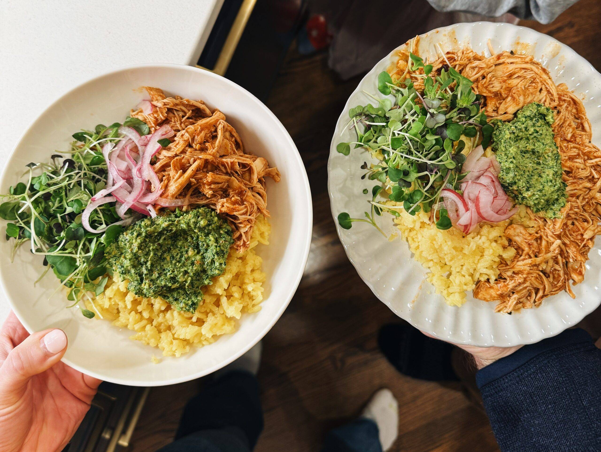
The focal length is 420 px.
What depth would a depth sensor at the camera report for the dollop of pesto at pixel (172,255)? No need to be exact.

31 cm

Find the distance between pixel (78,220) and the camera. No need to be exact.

31 cm

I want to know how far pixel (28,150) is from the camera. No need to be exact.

31 cm

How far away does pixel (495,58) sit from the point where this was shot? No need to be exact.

36 cm

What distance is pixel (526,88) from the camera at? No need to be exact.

35 cm

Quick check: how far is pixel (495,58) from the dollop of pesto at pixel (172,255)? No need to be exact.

31 cm

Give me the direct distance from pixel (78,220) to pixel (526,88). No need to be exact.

37 cm

